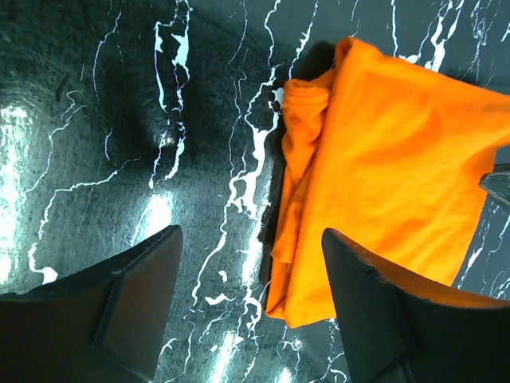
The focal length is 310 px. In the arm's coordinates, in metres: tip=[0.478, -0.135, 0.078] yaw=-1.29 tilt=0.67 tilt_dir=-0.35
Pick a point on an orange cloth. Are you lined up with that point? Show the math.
Orange cloth: at (392, 141)
Spot straight below the gripper: (211, 194)
Error right in the image: about 0.120 m
Error up in the image: about 0.033 m
Image right, in the arm's axes = (cos(yaw), sin(yaw)) = (cos(-1.29), sin(-1.29)) = (0.277, -0.961)
Image up, in the arm's axes = (-sin(yaw), cos(yaw)) = (0.961, 0.277)
Move = error right * image right + error up * image up = 0.120 * (0.277, -0.961) + 0.033 * (0.961, 0.277) = (0.065, -0.106) m
Target = tip + move = (0.478, -0.135) + (0.065, -0.106) = (0.543, -0.241) m
Length of the move = sqrt(0.065^2 + (-0.106)^2) = 0.124 m
Lined up (within 0.02 m)? 0.124 >= 0.02, so no
